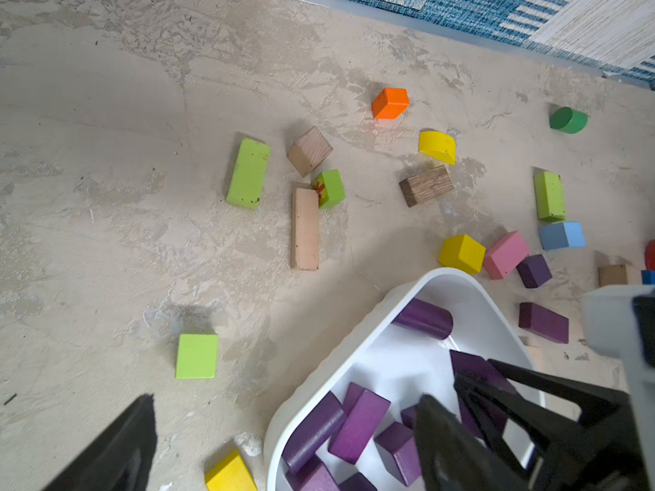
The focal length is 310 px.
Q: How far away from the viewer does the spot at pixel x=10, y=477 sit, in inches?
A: 7.4
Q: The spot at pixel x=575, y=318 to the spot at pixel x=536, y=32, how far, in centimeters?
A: 41.2
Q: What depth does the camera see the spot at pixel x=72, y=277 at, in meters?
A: 0.221
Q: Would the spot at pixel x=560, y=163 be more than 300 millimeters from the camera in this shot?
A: yep
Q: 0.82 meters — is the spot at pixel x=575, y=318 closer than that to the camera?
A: yep
